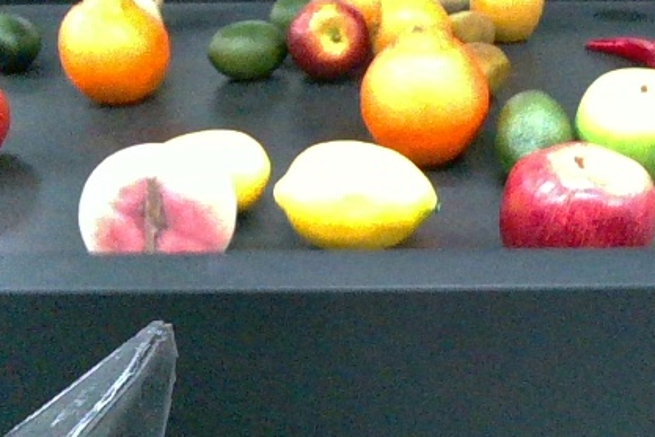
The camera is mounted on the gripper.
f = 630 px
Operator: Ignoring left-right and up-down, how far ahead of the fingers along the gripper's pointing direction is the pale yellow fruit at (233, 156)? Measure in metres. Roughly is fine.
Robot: 0.27m
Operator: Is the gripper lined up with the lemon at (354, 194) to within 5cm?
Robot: No
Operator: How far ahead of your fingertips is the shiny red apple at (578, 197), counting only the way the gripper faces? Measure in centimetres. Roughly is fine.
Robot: 19cm
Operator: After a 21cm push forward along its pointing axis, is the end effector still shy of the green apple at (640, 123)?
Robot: Yes
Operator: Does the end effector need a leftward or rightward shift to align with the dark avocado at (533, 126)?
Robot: Right
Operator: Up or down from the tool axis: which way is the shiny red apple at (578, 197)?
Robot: Down
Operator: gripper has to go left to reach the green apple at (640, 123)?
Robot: No
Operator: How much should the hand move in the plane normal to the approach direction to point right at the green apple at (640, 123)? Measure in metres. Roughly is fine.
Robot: 0.16m to the right, 0.09m down
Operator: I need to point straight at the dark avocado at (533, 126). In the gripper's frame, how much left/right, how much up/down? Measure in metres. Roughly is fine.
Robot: 0.10m to the right, 0.10m down
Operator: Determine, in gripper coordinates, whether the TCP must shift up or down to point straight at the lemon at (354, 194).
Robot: Down
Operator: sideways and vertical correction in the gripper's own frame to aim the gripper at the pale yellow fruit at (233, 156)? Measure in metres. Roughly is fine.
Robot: 0.10m to the left, 0.10m down
